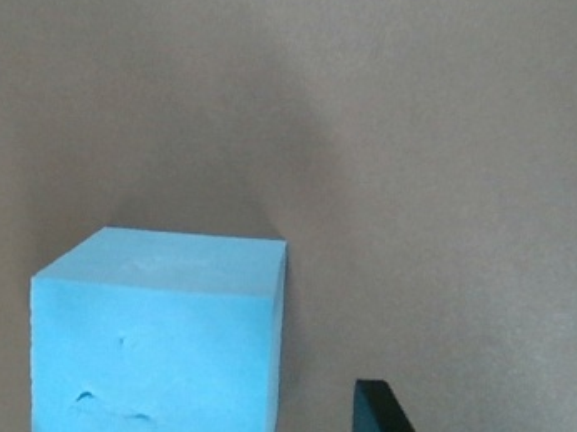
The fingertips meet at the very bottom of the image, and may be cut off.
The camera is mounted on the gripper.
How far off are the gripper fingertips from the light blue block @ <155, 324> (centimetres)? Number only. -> 2.8
